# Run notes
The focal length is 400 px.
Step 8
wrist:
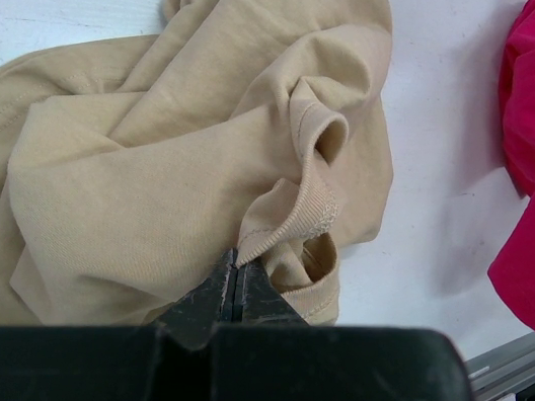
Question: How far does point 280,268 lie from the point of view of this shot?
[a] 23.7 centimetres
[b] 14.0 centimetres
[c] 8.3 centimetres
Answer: [b]

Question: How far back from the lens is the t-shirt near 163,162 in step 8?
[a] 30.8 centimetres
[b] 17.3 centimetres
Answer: [b]

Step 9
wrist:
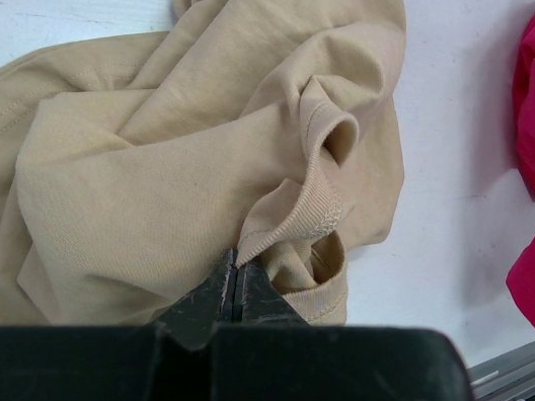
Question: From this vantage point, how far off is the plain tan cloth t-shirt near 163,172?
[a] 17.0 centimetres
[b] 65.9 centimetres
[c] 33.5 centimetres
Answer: [a]

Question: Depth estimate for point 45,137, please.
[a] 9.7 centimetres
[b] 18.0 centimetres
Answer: [b]

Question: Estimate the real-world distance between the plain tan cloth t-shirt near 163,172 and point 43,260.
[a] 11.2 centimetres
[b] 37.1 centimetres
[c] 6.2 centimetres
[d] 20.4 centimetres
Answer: [c]

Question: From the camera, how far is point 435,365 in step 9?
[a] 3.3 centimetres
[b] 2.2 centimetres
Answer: [a]

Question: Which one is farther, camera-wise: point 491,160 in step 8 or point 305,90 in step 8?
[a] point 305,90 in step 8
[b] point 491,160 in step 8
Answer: [b]

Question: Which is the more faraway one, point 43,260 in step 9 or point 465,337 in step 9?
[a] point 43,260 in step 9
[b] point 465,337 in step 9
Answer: [b]

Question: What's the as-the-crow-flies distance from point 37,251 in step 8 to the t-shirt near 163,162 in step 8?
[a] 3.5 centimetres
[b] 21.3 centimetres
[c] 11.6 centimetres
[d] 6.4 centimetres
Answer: [d]

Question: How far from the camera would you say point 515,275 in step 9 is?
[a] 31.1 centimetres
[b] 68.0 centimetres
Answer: [a]

